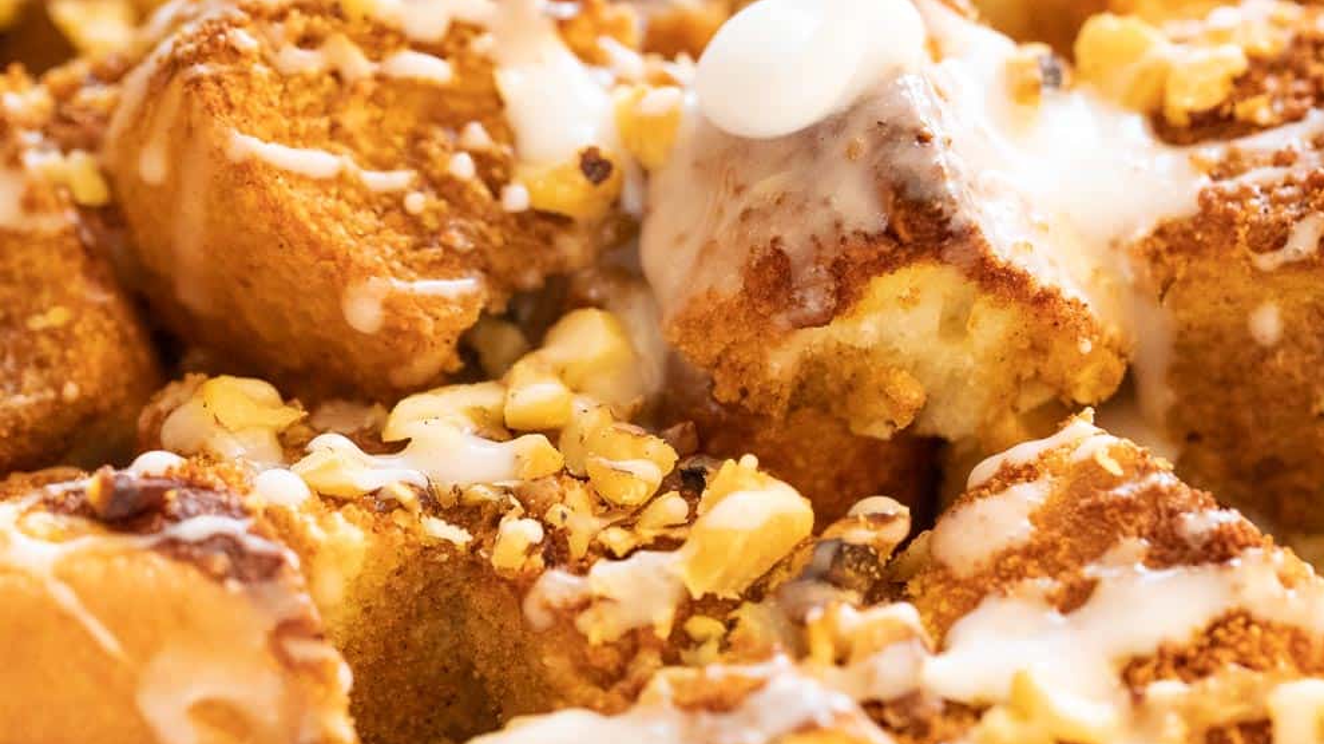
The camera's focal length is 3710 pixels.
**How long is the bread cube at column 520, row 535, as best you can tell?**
5.2 centimeters

